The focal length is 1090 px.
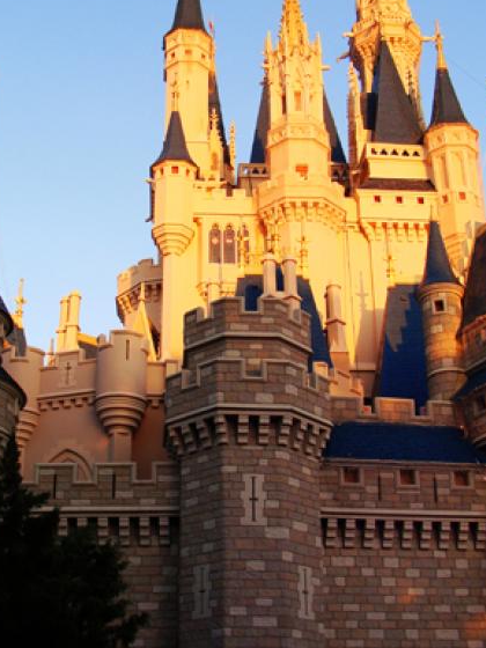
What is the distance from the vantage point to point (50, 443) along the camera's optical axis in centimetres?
3122

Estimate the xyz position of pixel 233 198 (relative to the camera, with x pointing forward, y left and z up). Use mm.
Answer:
(44826, 403, 5154)

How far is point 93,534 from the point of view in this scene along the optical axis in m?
19.5

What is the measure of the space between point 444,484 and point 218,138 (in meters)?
28.6

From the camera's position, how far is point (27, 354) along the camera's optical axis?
31.6 m

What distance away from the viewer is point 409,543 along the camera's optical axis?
23394mm

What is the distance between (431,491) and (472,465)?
1131mm

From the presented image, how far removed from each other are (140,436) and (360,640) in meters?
10.6

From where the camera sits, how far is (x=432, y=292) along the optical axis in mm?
29759

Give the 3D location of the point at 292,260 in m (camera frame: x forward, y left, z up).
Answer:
(30.13, -1.36, 1.74)

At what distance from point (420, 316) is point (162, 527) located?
19.1 m

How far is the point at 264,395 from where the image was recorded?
72.1 feet

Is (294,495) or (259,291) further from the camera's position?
(259,291)

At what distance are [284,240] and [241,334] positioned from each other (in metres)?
20.5

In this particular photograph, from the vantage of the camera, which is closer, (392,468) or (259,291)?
(392,468)

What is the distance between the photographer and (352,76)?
5215 cm

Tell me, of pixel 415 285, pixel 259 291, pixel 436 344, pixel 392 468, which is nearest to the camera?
pixel 392 468

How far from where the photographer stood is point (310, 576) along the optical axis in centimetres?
2153

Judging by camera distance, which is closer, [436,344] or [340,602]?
[340,602]

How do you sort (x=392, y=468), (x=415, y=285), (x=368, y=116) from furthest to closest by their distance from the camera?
(x=368, y=116), (x=415, y=285), (x=392, y=468)

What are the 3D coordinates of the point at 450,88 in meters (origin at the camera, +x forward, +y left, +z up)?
(46.93, -8.91, 10.11)

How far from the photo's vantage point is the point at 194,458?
22.2 meters

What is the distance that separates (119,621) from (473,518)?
7874 mm
